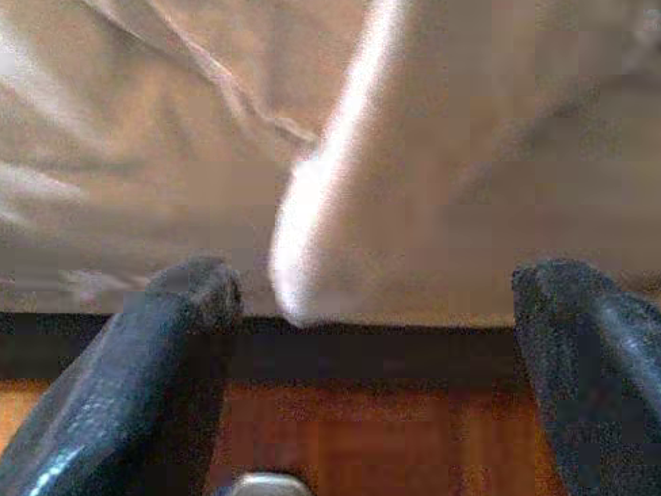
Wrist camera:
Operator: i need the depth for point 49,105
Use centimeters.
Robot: 22.4 centimeters
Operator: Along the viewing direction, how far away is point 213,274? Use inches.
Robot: 3.4 inches
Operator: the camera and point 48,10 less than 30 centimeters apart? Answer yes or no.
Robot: yes
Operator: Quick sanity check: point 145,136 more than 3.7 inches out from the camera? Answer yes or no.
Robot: yes
